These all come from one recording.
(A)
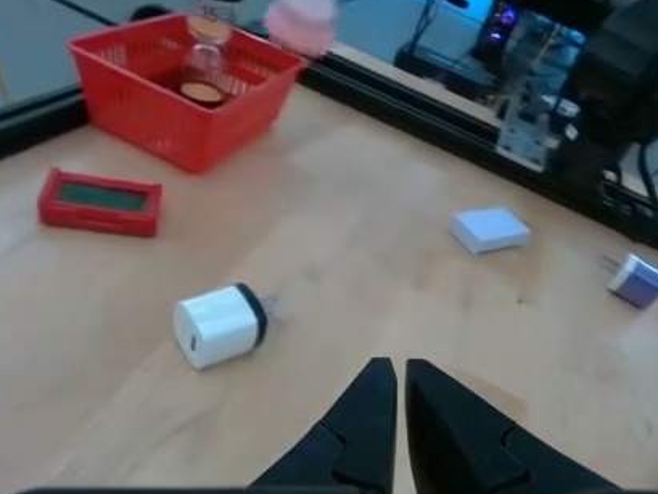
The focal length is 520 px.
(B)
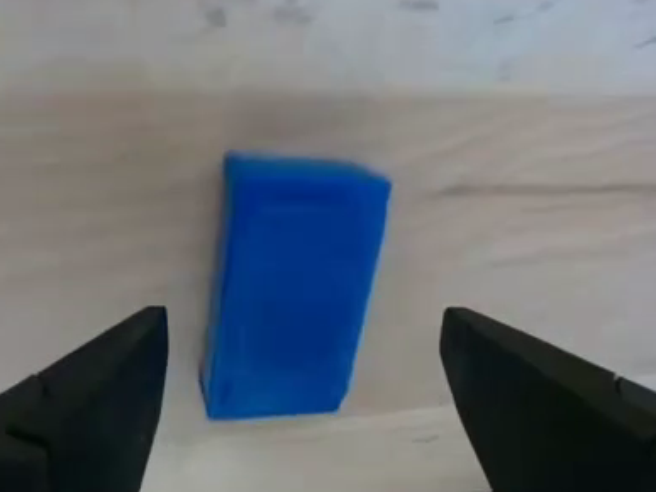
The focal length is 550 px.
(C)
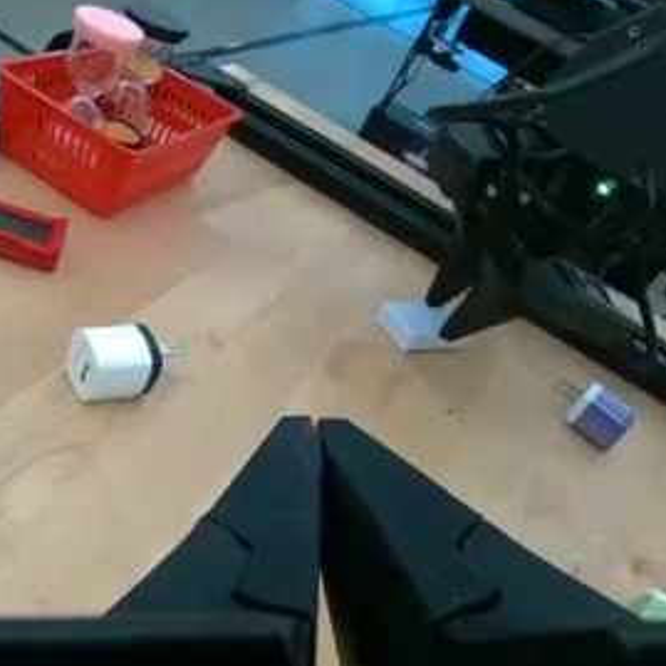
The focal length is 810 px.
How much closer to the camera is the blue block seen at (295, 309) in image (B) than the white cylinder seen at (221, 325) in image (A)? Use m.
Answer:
0.110 m
